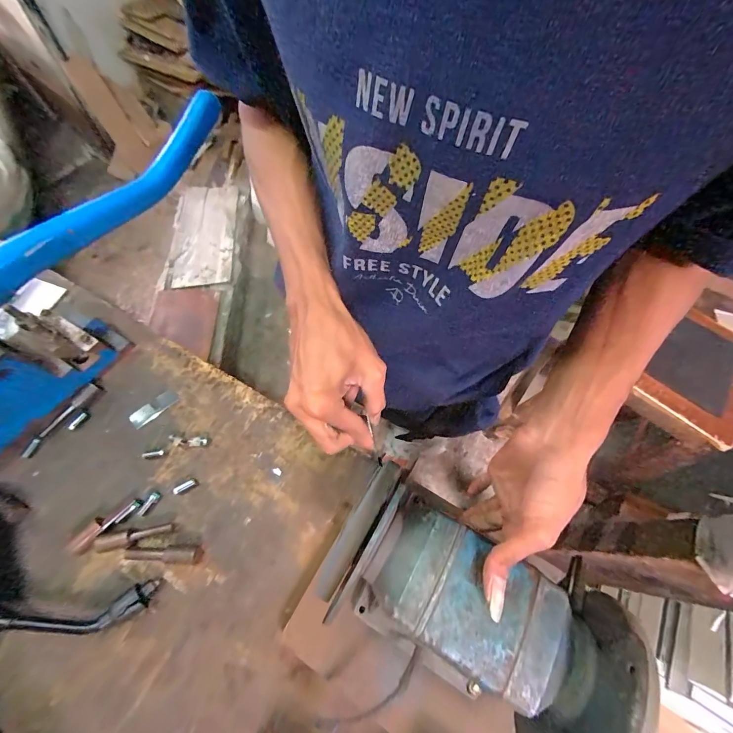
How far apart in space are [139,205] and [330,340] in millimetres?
417

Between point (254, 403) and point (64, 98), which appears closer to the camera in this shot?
point (254, 403)

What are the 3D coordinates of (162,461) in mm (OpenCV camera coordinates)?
(-265, 123, 449)

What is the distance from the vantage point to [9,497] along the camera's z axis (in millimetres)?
414

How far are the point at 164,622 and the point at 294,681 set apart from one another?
0.153m

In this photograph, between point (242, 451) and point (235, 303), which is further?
point (235, 303)

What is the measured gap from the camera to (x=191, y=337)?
49.42 inches

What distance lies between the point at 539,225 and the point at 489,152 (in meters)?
0.048

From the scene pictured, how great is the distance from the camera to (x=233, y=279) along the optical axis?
4.707 ft

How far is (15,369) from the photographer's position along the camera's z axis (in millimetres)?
398

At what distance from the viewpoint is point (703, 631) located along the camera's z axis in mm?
655

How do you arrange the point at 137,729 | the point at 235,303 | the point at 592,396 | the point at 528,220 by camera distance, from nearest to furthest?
the point at 528,220 < the point at 592,396 < the point at 137,729 < the point at 235,303

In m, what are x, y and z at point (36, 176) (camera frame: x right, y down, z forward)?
(-1.581, -0.913, 1.654)

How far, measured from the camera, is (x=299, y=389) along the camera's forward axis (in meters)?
0.263

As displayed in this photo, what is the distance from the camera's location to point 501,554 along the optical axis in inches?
9.89

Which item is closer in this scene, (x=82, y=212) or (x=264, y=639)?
(x=264, y=639)

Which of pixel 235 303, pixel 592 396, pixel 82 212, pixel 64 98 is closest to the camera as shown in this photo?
pixel 592 396

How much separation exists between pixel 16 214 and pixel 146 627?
79.25 inches

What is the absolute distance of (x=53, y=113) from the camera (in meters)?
1.689

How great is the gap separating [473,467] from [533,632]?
1042 mm

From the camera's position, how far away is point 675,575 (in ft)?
1.288

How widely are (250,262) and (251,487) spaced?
1318 millimetres

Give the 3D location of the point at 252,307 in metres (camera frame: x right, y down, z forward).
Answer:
(-0.474, -0.243, 1.430)
